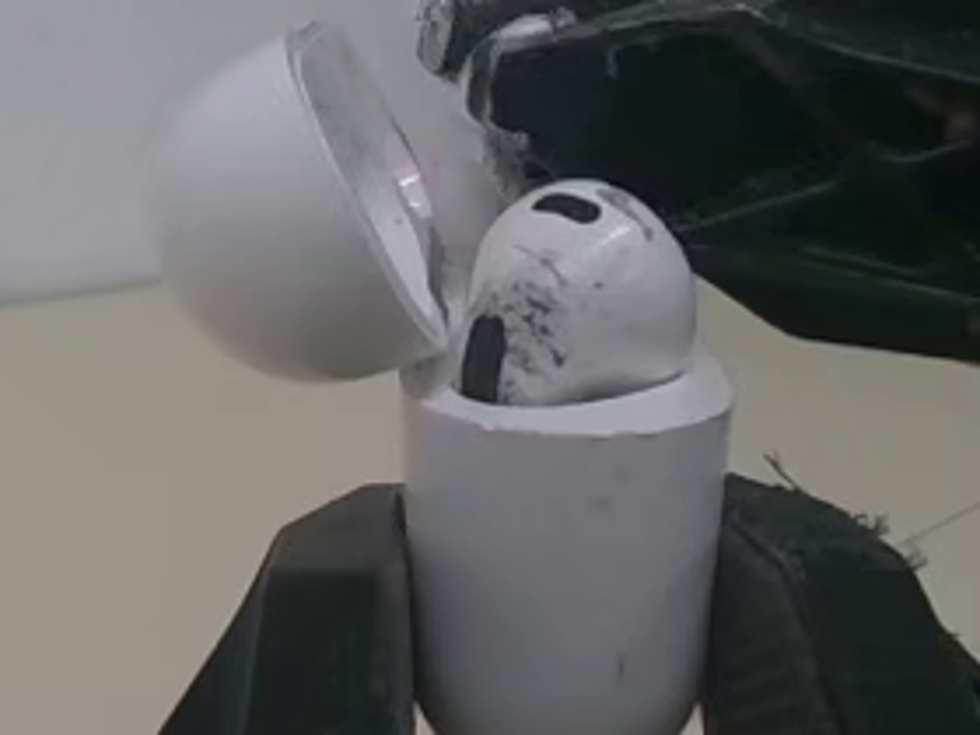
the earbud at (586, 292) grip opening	0.013 metres
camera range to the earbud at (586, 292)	0.078 metres
